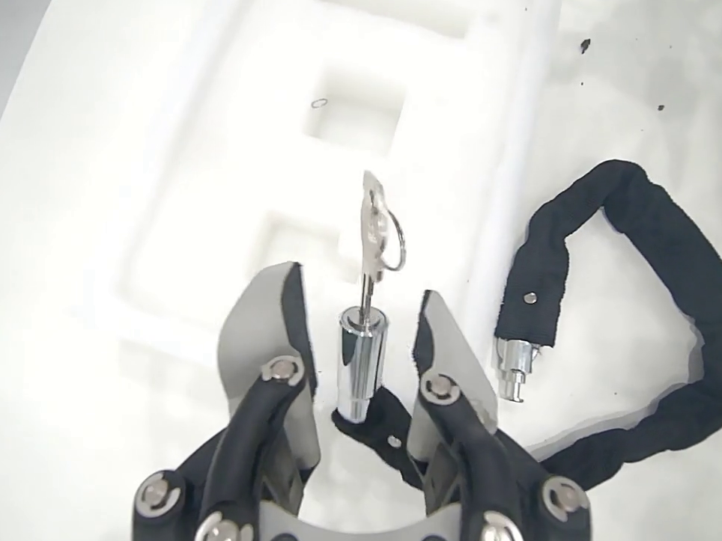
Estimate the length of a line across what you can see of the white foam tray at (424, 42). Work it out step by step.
Real size ≈ 20.2 cm
Edge pixels: (154, 121), (514, 203)
Size in the image = √((514 − 154)² + (203 − 121)²) = 369 px
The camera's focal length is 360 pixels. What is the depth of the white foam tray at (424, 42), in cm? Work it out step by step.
Depth = focal length × real size / size in the image = 360 × 20.2 / 369 = 19.7 cm
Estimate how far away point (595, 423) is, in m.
0.209
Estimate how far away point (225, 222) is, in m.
0.189
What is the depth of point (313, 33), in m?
0.213
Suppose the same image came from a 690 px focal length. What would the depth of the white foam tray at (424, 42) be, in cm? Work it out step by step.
Depth = focal length × real size / size in the image = 690 × 20.2 / 369 = 37.8 cm
